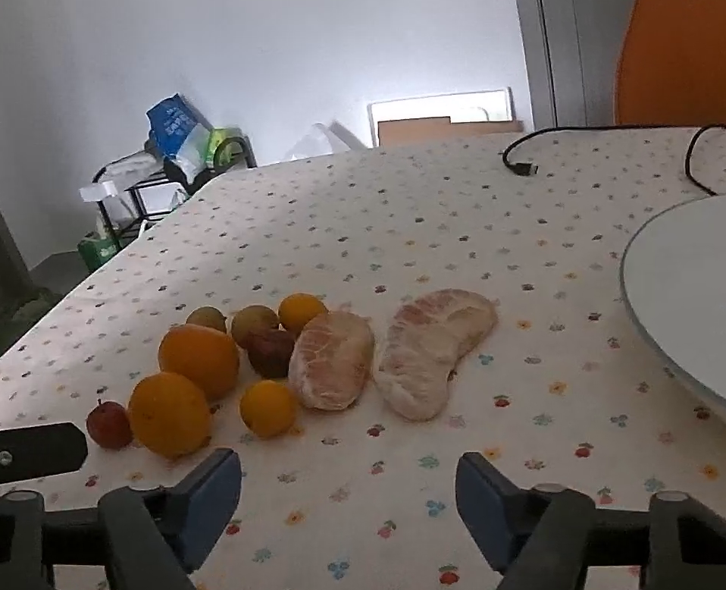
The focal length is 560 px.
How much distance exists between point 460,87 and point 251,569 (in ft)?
5.51

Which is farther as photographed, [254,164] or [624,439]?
[254,164]

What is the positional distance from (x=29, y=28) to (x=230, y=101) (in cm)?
103.0

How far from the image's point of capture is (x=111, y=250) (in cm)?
209.0

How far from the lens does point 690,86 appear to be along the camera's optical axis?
0.58m

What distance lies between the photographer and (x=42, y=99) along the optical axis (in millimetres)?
2075

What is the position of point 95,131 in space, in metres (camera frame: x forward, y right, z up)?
(2.109, -1.108, 0.696)

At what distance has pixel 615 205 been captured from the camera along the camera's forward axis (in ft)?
1.20

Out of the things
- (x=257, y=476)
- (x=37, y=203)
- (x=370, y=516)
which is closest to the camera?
(x=370, y=516)

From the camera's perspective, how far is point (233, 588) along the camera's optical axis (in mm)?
179

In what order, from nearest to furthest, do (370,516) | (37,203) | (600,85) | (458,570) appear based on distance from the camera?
(458,570), (370,516), (600,85), (37,203)

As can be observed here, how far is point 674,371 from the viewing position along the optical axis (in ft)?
0.58

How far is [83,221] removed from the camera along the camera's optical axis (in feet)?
7.83

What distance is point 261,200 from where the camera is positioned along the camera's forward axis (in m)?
0.54

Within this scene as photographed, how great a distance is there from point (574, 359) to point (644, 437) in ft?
0.18

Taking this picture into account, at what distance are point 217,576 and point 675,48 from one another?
723 millimetres

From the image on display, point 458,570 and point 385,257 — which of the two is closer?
point 458,570

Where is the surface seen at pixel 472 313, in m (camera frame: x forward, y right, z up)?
(0.277, 0.054, -0.009)

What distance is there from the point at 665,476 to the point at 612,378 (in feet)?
0.19

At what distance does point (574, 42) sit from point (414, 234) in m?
1.40

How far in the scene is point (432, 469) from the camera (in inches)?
8.31

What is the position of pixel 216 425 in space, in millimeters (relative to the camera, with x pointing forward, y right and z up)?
(262, -71, -62)

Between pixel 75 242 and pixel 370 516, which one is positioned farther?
pixel 75 242
